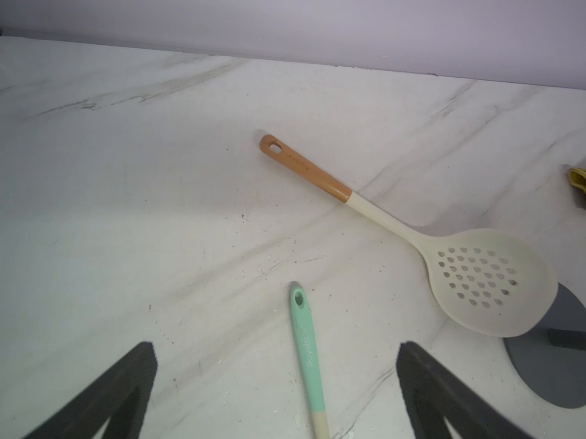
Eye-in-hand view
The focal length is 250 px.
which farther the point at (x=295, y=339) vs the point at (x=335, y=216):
point at (x=335, y=216)
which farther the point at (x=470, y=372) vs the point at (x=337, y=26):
point at (x=337, y=26)
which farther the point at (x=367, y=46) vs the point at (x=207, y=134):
point at (x=367, y=46)
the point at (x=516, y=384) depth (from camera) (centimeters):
30.3
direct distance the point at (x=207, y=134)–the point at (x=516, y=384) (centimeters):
45.9
